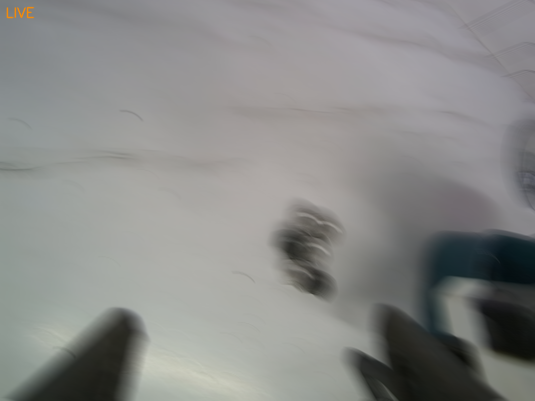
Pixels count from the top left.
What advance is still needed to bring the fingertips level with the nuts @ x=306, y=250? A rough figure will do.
137 mm
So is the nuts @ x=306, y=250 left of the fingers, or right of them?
Right
